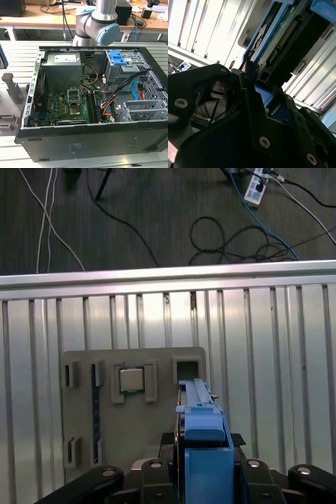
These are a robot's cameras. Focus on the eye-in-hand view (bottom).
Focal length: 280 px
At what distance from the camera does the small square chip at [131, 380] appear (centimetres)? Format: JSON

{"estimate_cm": 39}

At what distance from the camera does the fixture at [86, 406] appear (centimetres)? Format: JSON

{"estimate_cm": 40}

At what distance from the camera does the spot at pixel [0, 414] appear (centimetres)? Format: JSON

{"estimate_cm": 42}

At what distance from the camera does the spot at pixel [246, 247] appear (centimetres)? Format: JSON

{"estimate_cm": 126}

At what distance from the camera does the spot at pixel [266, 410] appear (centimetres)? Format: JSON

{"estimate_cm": 40}

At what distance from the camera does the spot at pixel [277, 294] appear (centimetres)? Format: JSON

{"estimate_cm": 41}

